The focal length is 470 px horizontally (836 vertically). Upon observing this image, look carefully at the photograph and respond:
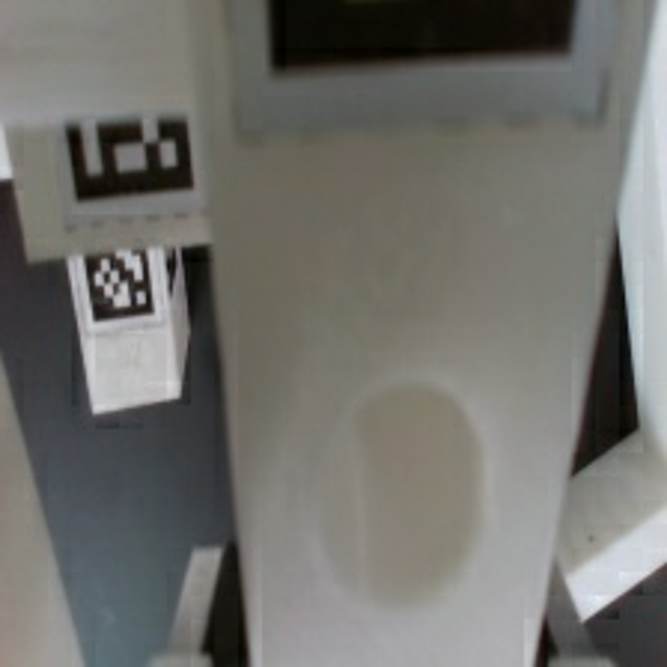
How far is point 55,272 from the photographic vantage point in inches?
7.48

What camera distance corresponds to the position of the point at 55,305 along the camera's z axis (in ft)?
0.635

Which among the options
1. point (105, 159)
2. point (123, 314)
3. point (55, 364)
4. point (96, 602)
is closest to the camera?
point (105, 159)

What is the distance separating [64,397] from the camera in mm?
204

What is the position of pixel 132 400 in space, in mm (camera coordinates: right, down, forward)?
(-74, 15, 170)

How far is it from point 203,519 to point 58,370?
73 millimetres

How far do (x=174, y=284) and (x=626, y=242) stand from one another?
187mm

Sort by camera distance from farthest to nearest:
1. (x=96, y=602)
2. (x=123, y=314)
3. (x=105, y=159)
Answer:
1. (x=96, y=602)
2. (x=123, y=314)
3. (x=105, y=159)

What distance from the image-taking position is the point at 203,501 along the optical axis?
22.4 centimetres

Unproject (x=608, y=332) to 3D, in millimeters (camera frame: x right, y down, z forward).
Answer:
(125, 1, 219)

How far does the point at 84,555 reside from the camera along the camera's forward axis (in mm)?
226

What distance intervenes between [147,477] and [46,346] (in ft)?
0.172

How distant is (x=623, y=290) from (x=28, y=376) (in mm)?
262

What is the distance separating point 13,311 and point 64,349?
2.1 centimetres

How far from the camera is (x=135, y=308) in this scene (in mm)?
162

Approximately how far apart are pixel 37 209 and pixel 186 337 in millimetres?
108

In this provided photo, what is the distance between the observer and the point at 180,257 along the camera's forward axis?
0.188 meters

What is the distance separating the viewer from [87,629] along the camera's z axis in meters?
0.238

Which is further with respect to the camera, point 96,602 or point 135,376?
point 96,602

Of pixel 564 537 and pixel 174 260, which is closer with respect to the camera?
pixel 174 260

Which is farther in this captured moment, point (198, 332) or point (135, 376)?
point (198, 332)

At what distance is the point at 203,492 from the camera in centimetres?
22.2

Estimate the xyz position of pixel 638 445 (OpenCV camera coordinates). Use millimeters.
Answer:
(145, 32, 228)
